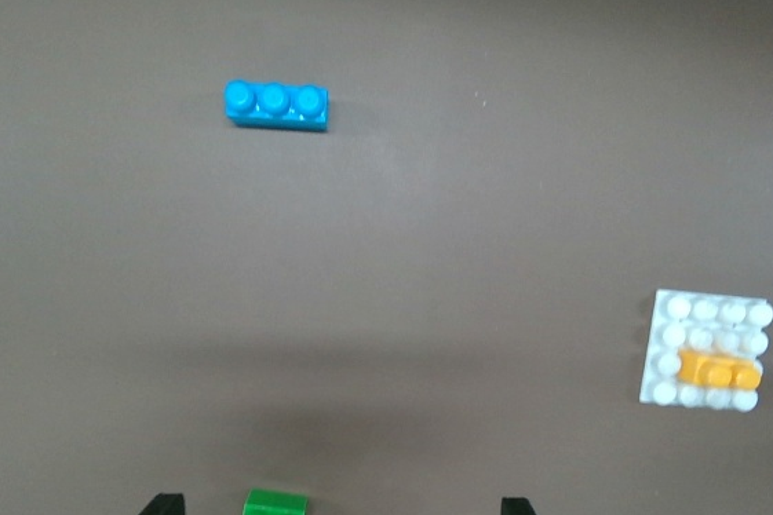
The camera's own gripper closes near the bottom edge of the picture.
By how much should the gripper move forward to bring its tips level with the green brick near column 272, row 512 in millimeters? No need to be exact. Number only.
370

Is the blue brick near column 259, row 106 still farther away than 400 mm along the line the tool tip is pointing? Return a boolean.
false

Does the blue brick near column 259, row 106 appear on the left or right relative to the tool tip?
left

vertical offset of the green brick near column 272, row 512 from the tool axis in the tool frame in millimeters? No need to be exact.
184 down

In the gripper frame, what's the up/down move from the current aim to the blue brick near column 259, row 106 in millimeters? No need to be exact.
217 up

Should the hand be moved left or right to match up with the green brick near column 272, row 512?
left

